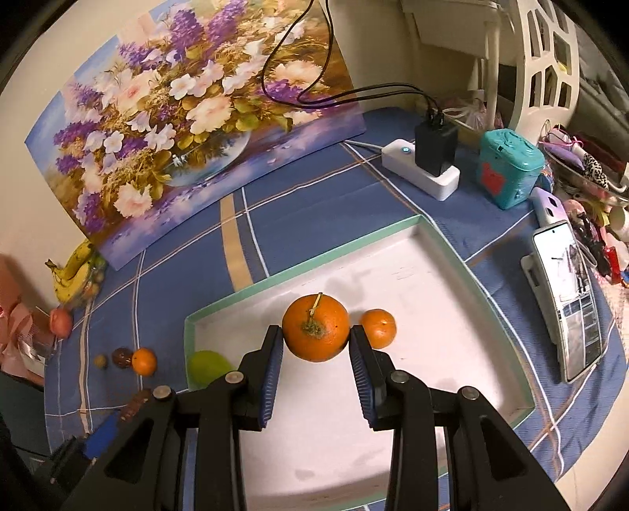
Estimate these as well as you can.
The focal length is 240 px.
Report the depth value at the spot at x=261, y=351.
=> 9 centimeters
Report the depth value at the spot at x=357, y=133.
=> 38 centimeters
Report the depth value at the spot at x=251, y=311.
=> 26 centimeters
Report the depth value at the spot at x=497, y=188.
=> 23 centimeters
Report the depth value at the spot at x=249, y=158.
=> 36 centimeters
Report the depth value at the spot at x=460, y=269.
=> 20 centimeters
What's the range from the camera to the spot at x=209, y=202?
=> 38 centimeters
